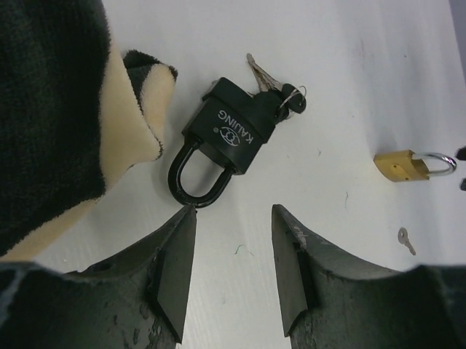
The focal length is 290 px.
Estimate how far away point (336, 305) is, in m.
0.054
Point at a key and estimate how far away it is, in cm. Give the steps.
Position in the image: (293, 98)
Edge pixels: (252, 70), (304, 108)
Apparent size = sqrt((304 - 252)^2 + (108 - 70)^2) = 64 px
Actual size ≈ 5.7 cm
Distance from the camera = focal length * actual size / apparent size = 290 * 5.7 / 64 = 25.8 cm
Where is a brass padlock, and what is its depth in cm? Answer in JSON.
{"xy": [402, 166], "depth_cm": 30.8}
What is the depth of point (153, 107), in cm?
16.7
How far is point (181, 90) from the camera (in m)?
0.208
